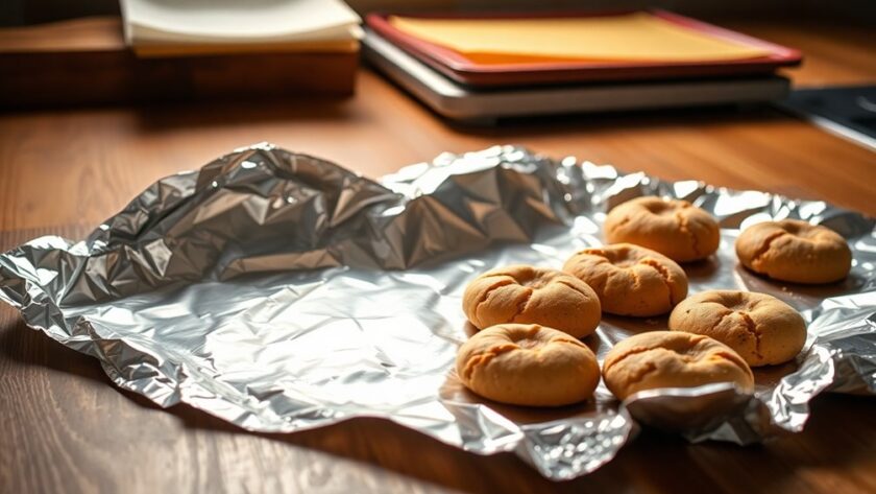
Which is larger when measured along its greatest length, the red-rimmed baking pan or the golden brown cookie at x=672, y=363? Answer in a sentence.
When sizing up the red-rimmed baking pan and the golden brown cookie at x=672, y=363, the larger one is the red-rimmed baking pan.
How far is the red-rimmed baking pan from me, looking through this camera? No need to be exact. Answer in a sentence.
The red-rimmed baking pan is at a depth of 1042 mm.
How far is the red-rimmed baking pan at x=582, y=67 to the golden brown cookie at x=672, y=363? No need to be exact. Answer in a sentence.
The distance from the red-rimmed baking pan at x=582, y=67 to the golden brown cookie at x=672, y=363 is 384 mm.
